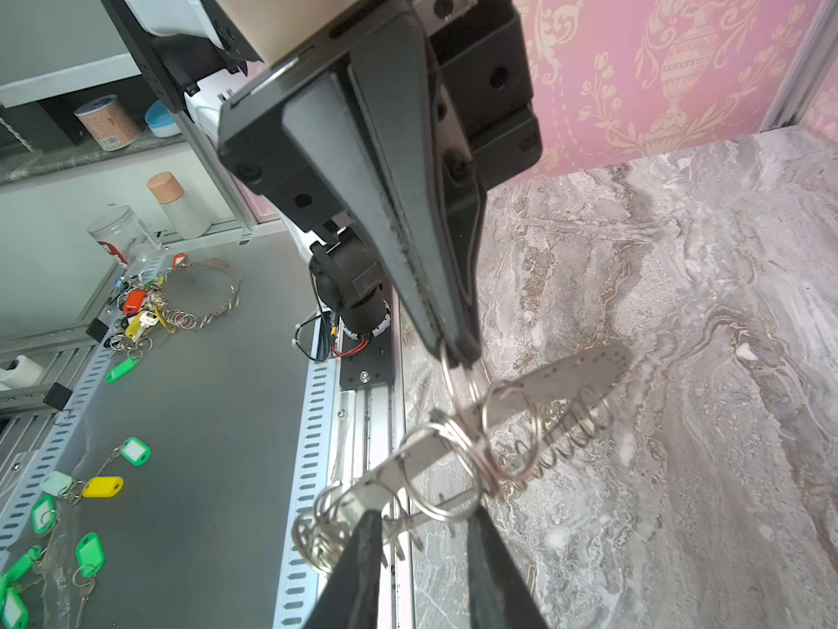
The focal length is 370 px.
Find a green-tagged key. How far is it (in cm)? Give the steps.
Position in the image: (88, 551)
Edge pixels: (85, 535), (94, 574)
Size in the image = sqrt((94 - 85)^2 + (574 - 535)^2) = 40 px
True size ≈ 4.3 cm
Depth = focal length * true size / size in the image = 370 * 4.3 / 40 = 39.8 cm
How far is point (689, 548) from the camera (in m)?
0.313
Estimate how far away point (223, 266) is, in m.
0.666
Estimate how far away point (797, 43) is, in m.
0.595
